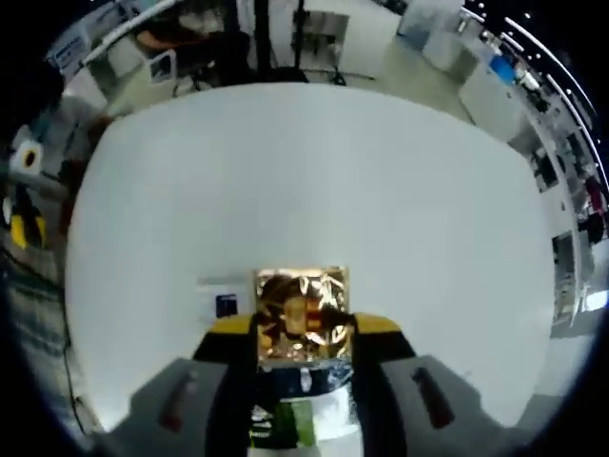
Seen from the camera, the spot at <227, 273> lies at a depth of 0.168 meters.
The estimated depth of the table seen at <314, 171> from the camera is 0.203 meters.
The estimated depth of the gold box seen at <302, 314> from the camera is 0.111 meters.
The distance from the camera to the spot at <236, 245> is 0.176 meters.
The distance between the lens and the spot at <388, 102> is 0.255 meters.
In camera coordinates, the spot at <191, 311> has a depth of 0.154 meters.
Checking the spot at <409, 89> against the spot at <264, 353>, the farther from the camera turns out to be the spot at <409, 89>.
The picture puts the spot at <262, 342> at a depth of 0.105 meters.
